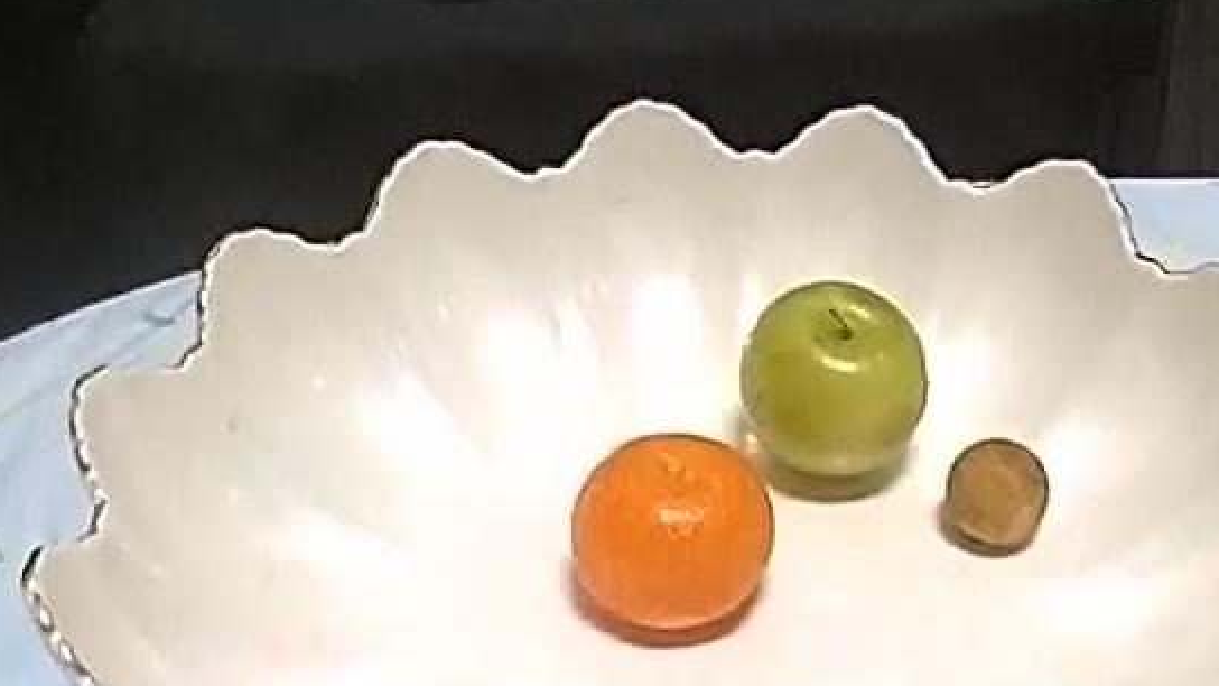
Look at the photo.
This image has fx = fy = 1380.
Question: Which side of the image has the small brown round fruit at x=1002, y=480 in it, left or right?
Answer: right

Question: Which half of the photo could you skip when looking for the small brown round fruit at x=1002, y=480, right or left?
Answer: left

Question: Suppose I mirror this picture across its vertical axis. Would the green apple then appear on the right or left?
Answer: left

